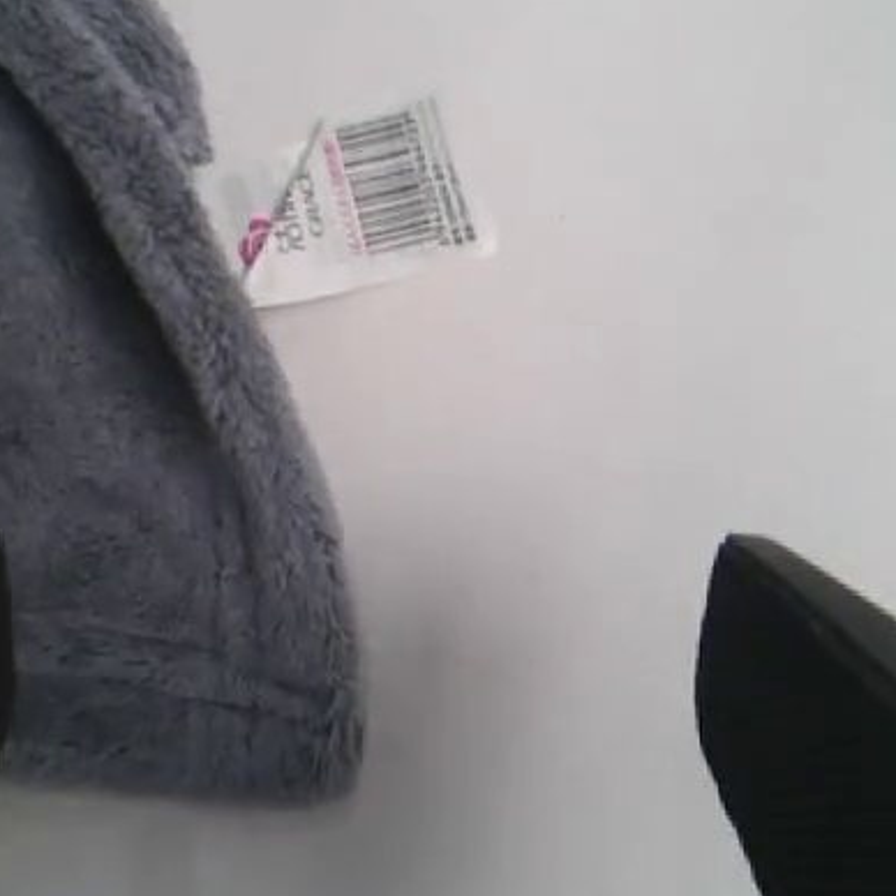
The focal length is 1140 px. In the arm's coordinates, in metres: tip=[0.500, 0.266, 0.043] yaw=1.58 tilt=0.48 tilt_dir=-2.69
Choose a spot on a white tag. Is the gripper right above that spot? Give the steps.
White tag: pixel (352, 208)
Where the gripper would land: (423, 597)
Gap right in the image ≈ -0.012 m
Gap up in the image ≈ 0.061 m
Image right, in the arm's axes = (cos(yaw), sin(yaw)) = (cos(1.58), sin(1.58)) = (-0.009, 1.000)
Image up, in the arm's axes = (-sin(yaw), cos(yaw)) = (-1.000, -0.009)
Move = gap right × image right + gap up × image up = -0.012 × (-0.009, 1.000) + 0.061 × (-1.000, -0.009) = (-0.061, -0.013) m
Target = tip + move = (0.500, 0.266) + (-0.061, -0.013) = (0.439, 0.253) m
Distance to move = √((-0.061)² + (-0.013)²) = 0.062 m
Lined up (within 0.02 m)? 0.062 ≥ 0.02, so no
